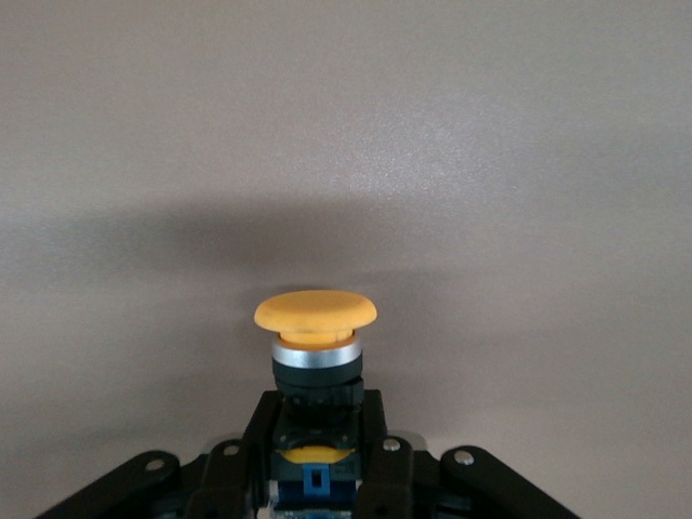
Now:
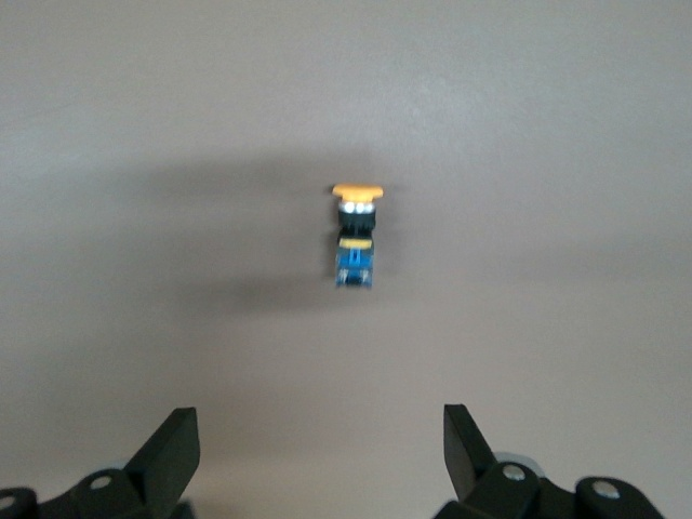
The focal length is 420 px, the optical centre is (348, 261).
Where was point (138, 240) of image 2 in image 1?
out of view
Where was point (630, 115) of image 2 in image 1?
out of view
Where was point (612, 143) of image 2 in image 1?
out of view
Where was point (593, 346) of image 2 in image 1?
out of view
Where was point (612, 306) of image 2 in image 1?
out of view
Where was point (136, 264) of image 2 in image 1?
out of view
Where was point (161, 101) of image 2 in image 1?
out of view
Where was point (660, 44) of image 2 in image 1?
out of view
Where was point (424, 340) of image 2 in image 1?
out of view
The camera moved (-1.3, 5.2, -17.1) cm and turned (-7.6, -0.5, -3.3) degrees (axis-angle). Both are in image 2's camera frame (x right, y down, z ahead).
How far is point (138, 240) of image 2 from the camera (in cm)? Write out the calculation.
Match in image 1: out of view, so can't triangulate
Depth: about 34.4 cm
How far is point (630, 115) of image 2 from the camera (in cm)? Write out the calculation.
Match in image 1: out of view, so can't triangulate
Depth: about 32.5 cm
